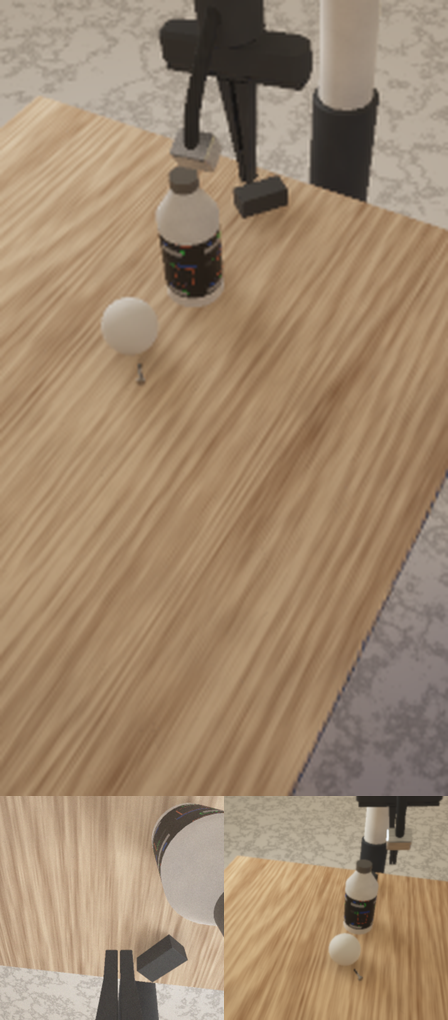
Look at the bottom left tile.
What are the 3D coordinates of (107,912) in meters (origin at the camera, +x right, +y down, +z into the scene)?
(-0.006, 0.006, 0.267)

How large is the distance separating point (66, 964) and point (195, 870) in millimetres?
271

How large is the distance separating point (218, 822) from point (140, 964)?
0.217 m

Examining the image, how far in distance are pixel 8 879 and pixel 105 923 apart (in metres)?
0.133

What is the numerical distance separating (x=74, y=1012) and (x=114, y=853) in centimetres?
160.7

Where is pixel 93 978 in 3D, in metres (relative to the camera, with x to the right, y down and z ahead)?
(-0.120, 0.460, 1.366)

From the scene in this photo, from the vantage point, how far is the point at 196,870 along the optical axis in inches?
3.89

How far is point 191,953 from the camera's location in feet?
0.937

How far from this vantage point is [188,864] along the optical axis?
0.337 feet

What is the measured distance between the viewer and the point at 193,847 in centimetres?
10.2

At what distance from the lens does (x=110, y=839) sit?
219 millimetres

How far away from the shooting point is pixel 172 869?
11.2 cm

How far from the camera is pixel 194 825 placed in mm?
110

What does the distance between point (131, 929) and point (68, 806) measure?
0.165 metres

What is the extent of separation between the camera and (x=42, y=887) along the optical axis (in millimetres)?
258

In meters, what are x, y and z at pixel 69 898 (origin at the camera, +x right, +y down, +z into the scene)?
(-0.054, -0.012, 0.262)

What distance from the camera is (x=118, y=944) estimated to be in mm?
291
